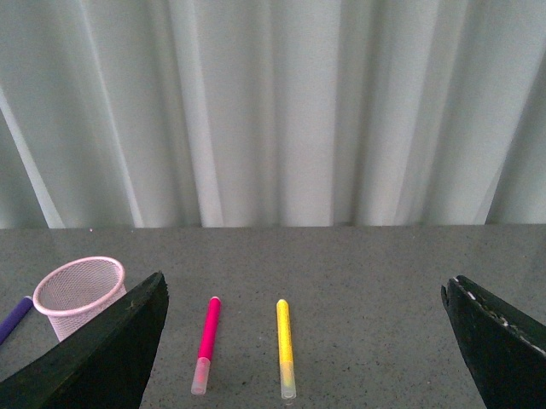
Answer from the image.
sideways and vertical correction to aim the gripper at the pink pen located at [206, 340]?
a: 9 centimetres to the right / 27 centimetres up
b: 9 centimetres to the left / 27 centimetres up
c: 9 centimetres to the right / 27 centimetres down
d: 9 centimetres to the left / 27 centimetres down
d
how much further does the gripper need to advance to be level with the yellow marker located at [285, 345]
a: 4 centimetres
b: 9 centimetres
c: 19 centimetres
c
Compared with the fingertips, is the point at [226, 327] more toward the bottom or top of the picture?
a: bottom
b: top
a
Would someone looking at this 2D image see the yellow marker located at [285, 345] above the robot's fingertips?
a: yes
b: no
b
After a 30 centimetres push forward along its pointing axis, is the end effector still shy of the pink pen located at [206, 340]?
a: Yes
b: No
b
